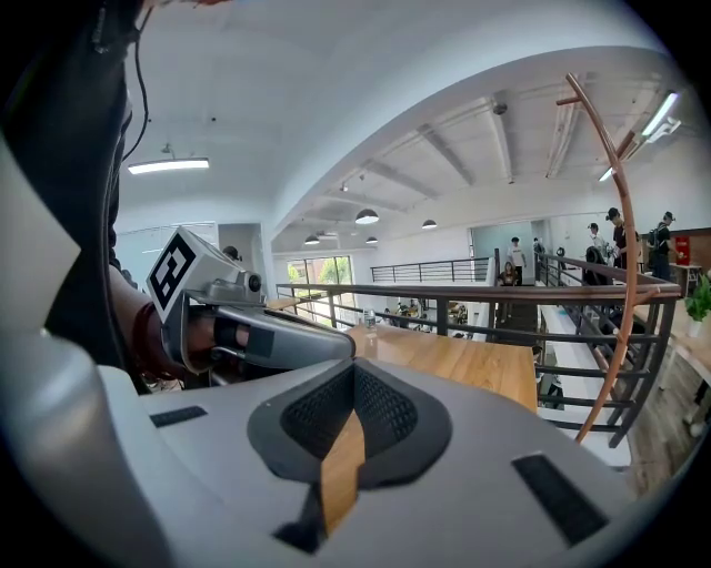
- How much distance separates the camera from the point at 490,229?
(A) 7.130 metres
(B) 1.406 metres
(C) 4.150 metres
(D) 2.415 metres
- C
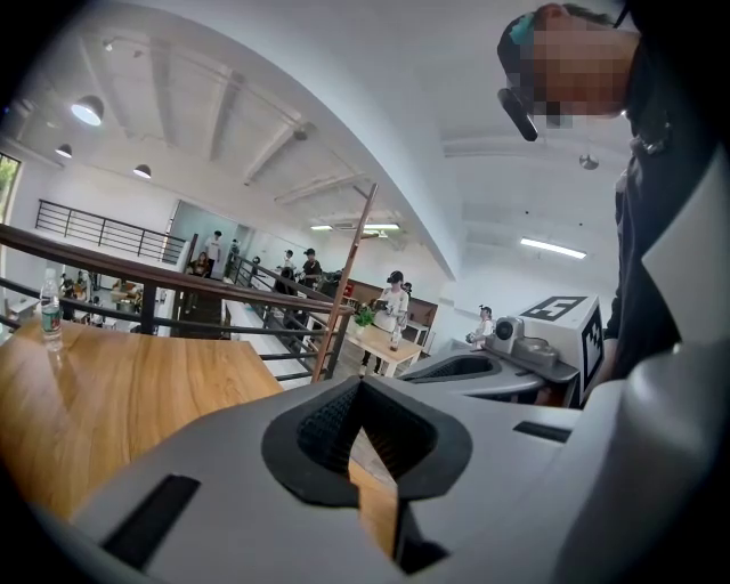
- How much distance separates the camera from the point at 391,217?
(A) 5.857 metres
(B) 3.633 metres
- B
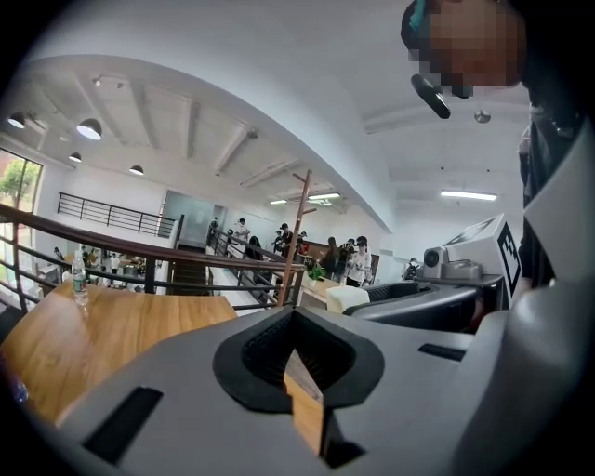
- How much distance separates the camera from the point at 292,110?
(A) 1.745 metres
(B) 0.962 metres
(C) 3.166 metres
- B
